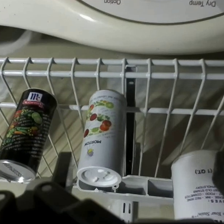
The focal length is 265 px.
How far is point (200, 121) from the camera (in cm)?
30.6
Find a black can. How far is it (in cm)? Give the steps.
Position in the image: (26, 134)
Edge pixels: (11, 180), (41, 89)
Span in the image = √((41 - 11)² + (180 - 89)²) = 96 px
Actual span ≈ 9.8 cm
Depth = focal length × actual span / span in the image = 265 × 9.8 / 96 = 27.1 cm
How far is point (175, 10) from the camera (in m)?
0.384
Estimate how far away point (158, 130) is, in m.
0.338
